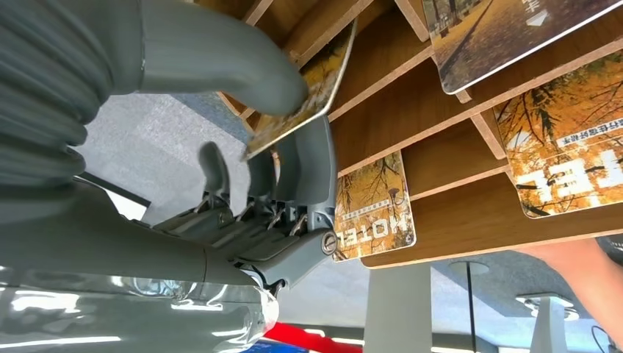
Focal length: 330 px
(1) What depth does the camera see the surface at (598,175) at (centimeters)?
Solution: ~9.8 cm
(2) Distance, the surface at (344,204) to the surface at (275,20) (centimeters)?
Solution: ~10.3 cm
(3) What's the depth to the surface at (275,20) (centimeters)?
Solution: ~16.8 cm
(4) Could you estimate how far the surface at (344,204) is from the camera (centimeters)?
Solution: ~18.2 cm
